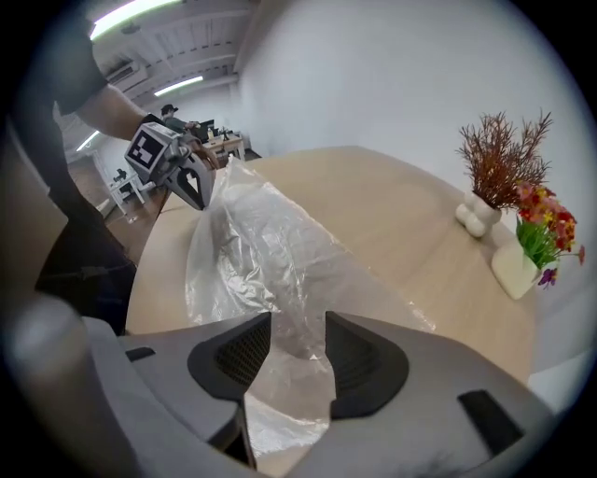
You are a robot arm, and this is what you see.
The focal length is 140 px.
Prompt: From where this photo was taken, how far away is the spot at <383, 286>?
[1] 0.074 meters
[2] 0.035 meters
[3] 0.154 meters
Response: [3]

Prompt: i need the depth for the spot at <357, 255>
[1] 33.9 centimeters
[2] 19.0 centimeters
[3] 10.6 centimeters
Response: [2]

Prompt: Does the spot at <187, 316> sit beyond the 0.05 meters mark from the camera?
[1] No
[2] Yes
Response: [2]

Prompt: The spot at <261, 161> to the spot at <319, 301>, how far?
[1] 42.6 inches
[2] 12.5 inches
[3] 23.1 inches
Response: [3]

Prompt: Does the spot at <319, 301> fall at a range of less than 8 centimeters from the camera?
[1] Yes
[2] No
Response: [2]

